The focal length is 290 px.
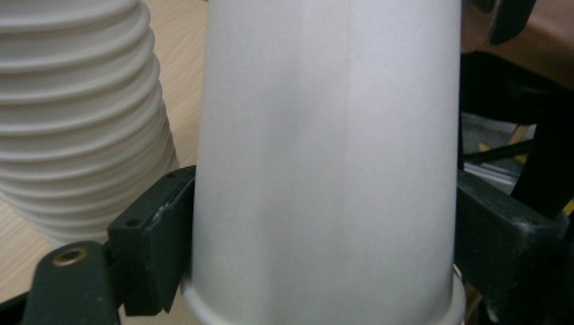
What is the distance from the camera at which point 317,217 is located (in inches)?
2.37

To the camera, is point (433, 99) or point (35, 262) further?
point (35, 262)

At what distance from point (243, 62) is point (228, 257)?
0.044 metres

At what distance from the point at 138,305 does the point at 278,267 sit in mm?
34

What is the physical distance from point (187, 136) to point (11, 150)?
0.164 metres

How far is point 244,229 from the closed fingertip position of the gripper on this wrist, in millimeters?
53

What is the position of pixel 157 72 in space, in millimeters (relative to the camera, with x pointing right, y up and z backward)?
(-63, 44, -142)

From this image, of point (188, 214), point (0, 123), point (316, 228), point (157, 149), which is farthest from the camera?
point (157, 149)

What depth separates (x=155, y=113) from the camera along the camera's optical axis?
14.7 cm

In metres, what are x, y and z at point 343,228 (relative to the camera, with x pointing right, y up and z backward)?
(0.011, -0.013, -0.060)

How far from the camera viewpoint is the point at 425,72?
62 mm

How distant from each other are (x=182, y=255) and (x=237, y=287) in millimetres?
20

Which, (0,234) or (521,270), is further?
(0,234)

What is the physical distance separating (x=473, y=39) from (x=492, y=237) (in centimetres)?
18.7

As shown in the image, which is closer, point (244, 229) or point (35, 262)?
point (244, 229)

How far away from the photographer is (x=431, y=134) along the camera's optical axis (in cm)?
6.4

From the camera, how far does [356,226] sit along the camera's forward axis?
6.0cm

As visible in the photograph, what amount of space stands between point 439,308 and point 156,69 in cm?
14.6

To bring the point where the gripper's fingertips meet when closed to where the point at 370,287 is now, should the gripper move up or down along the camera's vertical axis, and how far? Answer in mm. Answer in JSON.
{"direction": "down", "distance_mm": 19}

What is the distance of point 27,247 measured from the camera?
187 millimetres

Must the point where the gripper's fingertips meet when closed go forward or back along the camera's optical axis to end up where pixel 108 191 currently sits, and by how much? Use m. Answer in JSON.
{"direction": "forward", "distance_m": 0.029}

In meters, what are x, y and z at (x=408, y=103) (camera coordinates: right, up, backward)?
(0.025, 0.012, -0.061)

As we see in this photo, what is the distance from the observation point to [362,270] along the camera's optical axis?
6.1 cm

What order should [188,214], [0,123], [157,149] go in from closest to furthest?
[188,214], [0,123], [157,149]

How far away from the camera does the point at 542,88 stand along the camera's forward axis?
0.317 m

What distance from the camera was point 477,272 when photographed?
7.2 cm

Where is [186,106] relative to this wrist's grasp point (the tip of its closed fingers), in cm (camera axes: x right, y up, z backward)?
(-11.4, 6.6, -19.1)
